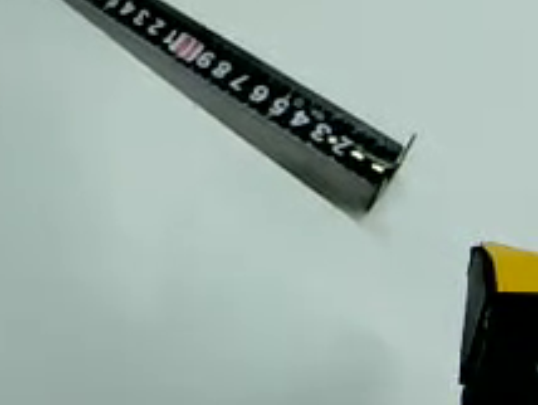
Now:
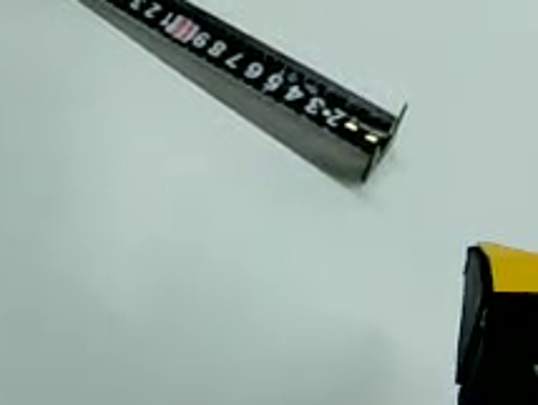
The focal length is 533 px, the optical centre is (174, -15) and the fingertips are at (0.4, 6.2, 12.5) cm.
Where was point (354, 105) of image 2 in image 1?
[361, 133]
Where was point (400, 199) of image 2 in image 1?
[406, 227]
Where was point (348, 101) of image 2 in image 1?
[355, 129]
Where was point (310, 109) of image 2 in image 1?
[316, 136]
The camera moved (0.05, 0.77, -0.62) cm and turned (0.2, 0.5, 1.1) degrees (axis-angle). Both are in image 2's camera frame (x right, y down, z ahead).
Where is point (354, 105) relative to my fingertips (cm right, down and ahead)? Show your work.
Match in image 1: (361, 133)
Lens distortion: too large to triangulate
Depth ≈ 18.7 cm
Right of the camera ≈ 6.7 cm
Down from the camera ≈ 4.4 cm
Offset = (right, down, depth) - fingertips = (6.7, 4.4, 18.7) - (0.4, 6.2, 12.5) = (6.3, -1.8, 6.2) cm
Would closing now pinch that exact spot? no
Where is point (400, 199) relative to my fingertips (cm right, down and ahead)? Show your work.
Match in image 1: (406, 227)
Lens distortion: too large to triangulate
Depth ≈ 16.9 cm
Right of the camera ≈ 8.2 cm
Down from the camera ≈ 7.7 cm
Offset = (right, down, depth) - fingertips = (8.2, 7.7, 16.9) - (0.4, 6.2, 12.5) = (7.8, 1.5, 4.4) cm
Would closing now pinch that exact spot? no
